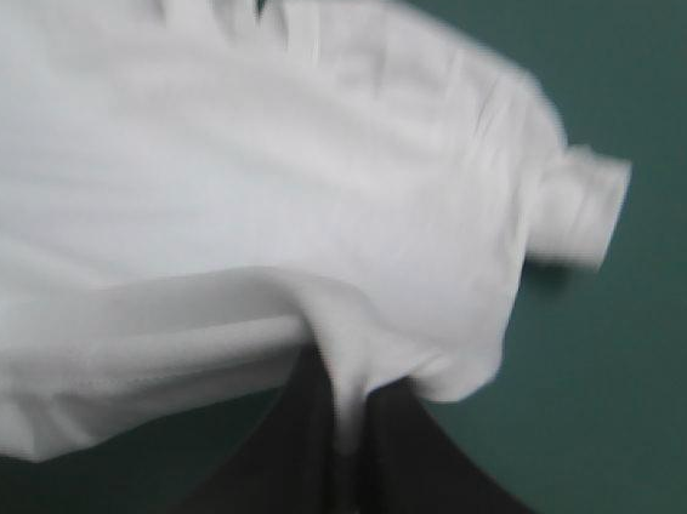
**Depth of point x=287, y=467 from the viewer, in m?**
0.078 metres

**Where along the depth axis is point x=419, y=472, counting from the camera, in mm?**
78 millimetres

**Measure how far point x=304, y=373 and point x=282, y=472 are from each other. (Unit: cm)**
2.9 centimetres

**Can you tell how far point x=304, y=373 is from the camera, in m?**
0.105 metres

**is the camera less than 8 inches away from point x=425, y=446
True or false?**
true

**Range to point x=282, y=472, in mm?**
77 millimetres

